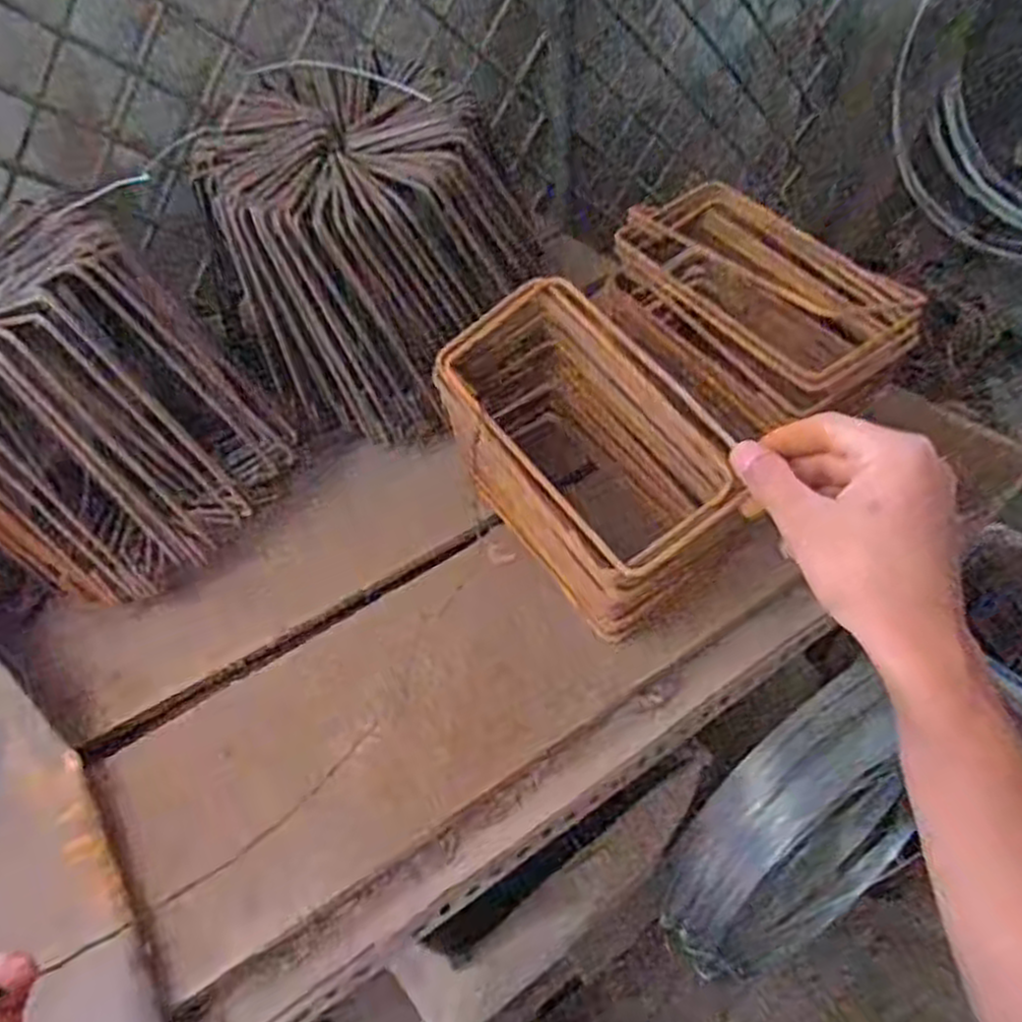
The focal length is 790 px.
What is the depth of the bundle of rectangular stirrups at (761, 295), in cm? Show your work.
Edges: (617, 230), (885, 383)
Actual span ≈ 21.6 cm
Span in the image = sqrt((885 - 617)^2 + (383 - 230)^2) = 309 px
Distance from the camera = focal length * actual span / span in the image = 790 * 21.6 / 309 = 55.2 cm
